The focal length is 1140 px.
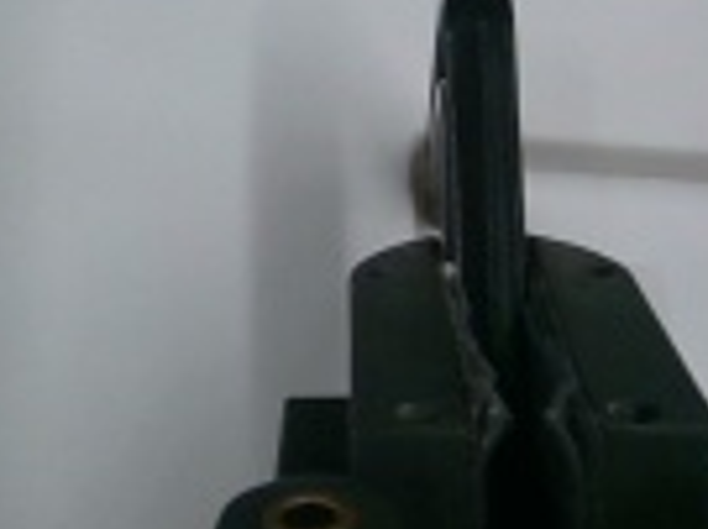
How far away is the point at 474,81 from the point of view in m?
0.12

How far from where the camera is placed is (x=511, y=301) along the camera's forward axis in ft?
0.35

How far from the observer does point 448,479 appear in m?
0.08

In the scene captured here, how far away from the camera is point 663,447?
0.08 metres

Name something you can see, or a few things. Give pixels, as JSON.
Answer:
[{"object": "upright handle", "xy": [479, 133]}, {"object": "lid", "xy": [60, 290]}]
